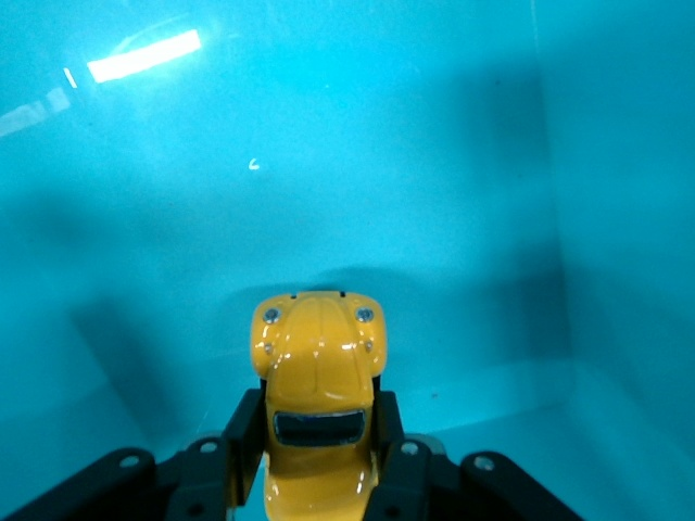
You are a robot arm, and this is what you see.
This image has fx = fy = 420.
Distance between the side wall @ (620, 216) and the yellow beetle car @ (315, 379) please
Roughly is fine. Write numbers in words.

eleven centimetres

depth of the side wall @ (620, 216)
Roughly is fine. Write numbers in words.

thirteen centimetres

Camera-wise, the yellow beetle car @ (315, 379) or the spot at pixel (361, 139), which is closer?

the yellow beetle car @ (315, 379)

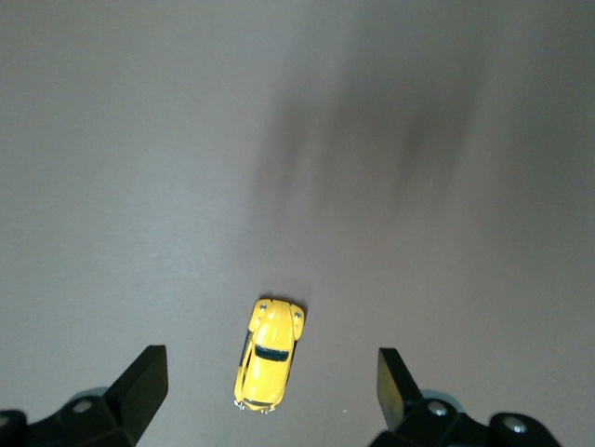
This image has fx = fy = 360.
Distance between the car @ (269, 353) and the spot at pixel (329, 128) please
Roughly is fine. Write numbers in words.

twenty centimetres

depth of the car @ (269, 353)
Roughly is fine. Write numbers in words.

thirty-one centimetres

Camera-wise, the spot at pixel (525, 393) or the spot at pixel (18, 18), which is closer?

the spot at pixel (18, 18)

